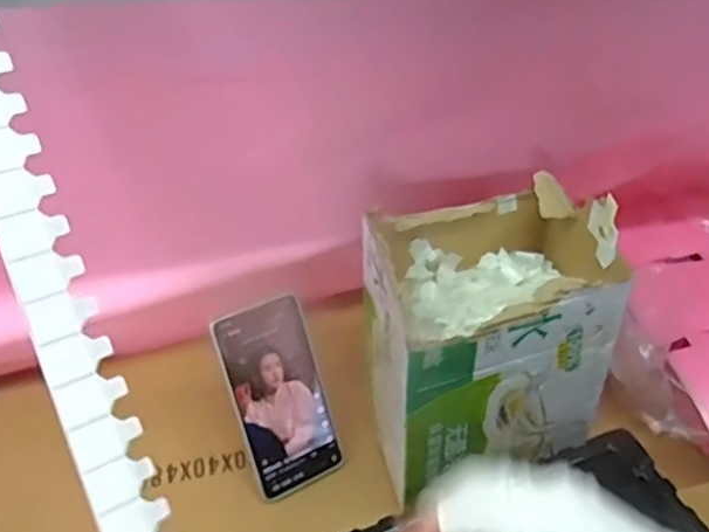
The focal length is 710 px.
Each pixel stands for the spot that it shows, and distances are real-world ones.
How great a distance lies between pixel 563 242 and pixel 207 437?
380 mm

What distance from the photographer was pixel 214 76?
60.3 cm

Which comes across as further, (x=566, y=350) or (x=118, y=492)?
(x=566, y=350)

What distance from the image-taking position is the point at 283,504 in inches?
25.46

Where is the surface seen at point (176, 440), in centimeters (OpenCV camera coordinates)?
(-16.5, 16.1, 69.7)

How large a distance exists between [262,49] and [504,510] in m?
0.431

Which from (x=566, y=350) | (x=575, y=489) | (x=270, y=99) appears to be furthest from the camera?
(x=270, y=99)

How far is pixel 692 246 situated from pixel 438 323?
34.3cm

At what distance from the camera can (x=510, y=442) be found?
1.996 ft

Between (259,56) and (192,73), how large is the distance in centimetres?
5.7

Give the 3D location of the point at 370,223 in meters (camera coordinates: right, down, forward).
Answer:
(0.014, -0.035, 0.576)

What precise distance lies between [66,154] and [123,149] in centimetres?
4.2

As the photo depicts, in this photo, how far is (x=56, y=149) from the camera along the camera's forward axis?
1.887ft

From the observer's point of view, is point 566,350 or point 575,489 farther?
point 566,350

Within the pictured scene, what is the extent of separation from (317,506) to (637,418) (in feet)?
1.024

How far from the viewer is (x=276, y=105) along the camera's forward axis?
0.633 metres

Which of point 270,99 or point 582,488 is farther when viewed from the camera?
point 270,99

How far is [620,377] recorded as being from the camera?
0.683 metres

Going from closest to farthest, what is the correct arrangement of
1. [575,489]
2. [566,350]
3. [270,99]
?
[575,489], [566,350], [270,99]

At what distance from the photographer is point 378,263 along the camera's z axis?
0.564 metres

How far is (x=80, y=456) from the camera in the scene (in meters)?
0.342

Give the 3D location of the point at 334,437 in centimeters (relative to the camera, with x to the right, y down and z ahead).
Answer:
(-1.7, 15.5, 66.4)

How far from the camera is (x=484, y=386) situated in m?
0.548
